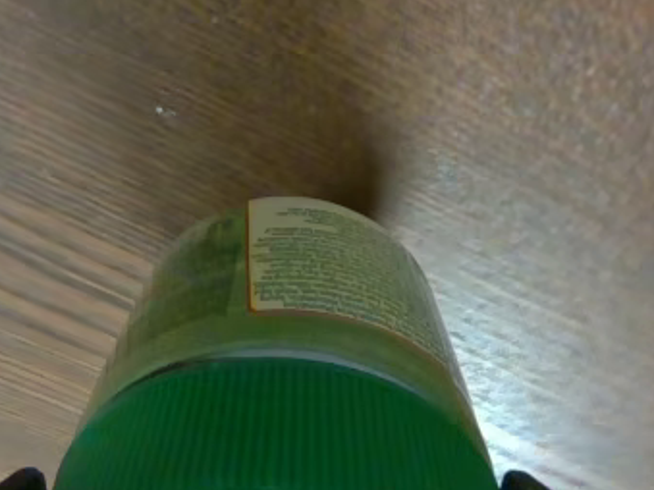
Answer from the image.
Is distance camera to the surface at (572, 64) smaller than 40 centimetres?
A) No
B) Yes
B
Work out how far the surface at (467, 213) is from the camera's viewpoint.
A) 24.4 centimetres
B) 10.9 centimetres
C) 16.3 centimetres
C
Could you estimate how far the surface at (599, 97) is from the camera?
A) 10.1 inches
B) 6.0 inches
B
